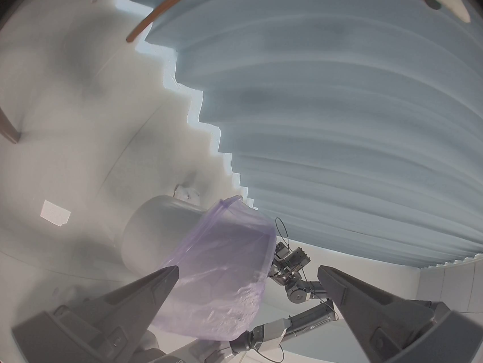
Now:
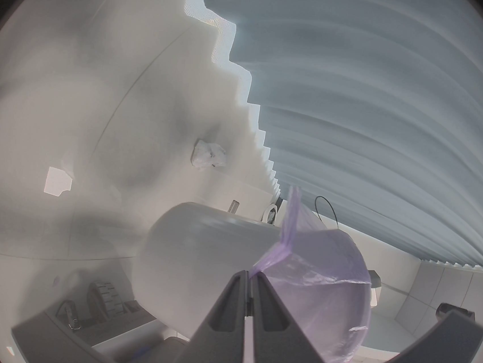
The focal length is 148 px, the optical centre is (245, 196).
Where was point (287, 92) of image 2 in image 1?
[248, 141]
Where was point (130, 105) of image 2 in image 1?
[125, 160]
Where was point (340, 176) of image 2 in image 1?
[311, 205]
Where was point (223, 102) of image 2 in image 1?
[198, 153]
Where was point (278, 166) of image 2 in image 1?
[258, 203]
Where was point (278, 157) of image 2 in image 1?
[255, 195]
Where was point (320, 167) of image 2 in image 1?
[292, 199]
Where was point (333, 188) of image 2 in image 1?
[309, 217]
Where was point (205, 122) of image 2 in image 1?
[184, 171]
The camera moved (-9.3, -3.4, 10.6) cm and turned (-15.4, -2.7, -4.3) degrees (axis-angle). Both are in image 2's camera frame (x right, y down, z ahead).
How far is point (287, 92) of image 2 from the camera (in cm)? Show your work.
In image 1: (248, 141)
Lens distortion: too large to triangulate
Depth by eye ≈ 48.9 cm
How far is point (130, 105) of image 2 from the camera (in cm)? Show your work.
In image 1: (125, 160)
Lens distortion: too large to triangulate
Depth by eye ≈ 26.6 cm
